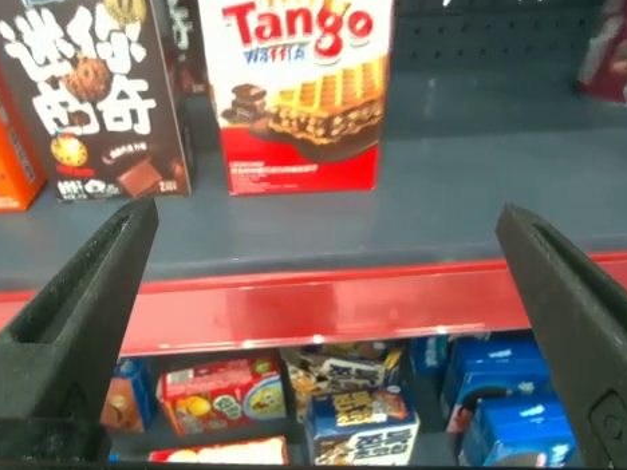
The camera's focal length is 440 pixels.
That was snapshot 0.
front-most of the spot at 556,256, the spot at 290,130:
the spot at 556,256
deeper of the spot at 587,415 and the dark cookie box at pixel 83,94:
the dark cookie box at pixel 83,94
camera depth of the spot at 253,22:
0.22 m
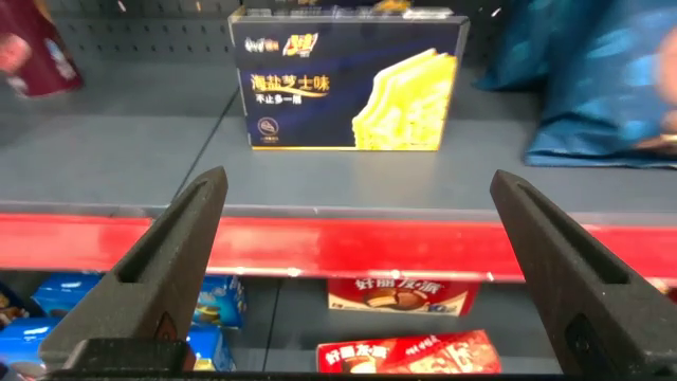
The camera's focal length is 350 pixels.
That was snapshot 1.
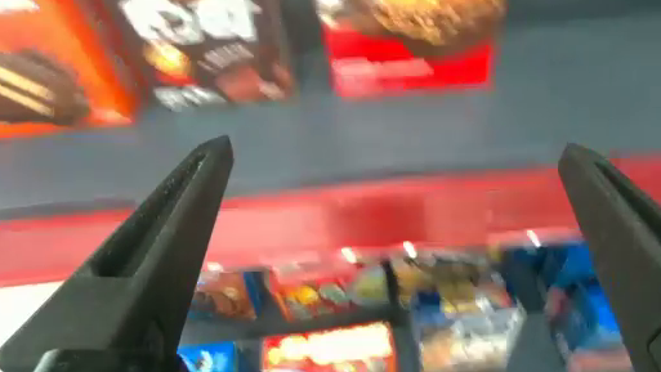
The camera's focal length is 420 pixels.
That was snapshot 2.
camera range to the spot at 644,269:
0.08 m
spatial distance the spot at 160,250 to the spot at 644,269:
0.10 m
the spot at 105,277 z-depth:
0.08 m
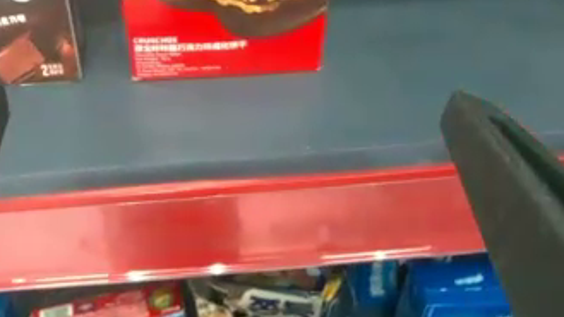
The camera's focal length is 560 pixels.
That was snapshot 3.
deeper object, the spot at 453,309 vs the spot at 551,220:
the spot at 453,309
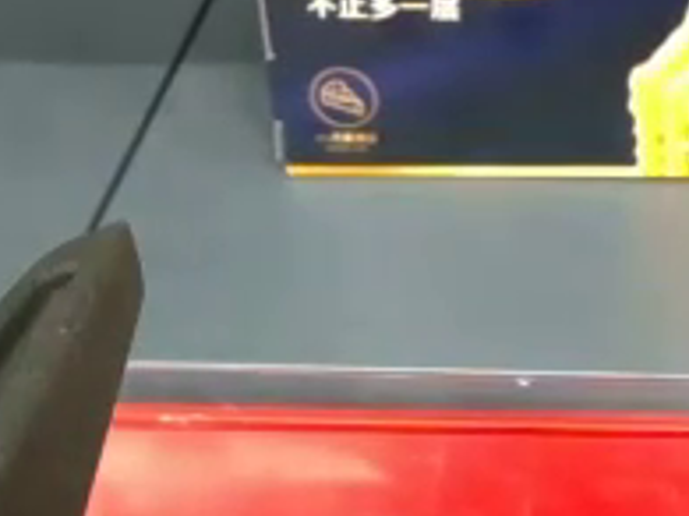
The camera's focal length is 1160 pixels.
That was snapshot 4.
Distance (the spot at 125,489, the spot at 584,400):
0.10 m
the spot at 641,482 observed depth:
0.24 m
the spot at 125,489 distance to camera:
0.26 m
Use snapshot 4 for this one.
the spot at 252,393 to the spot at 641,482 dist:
0.08 m
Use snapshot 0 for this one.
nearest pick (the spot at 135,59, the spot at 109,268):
the spot at 109,268
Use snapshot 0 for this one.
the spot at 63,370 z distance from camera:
0.07 m
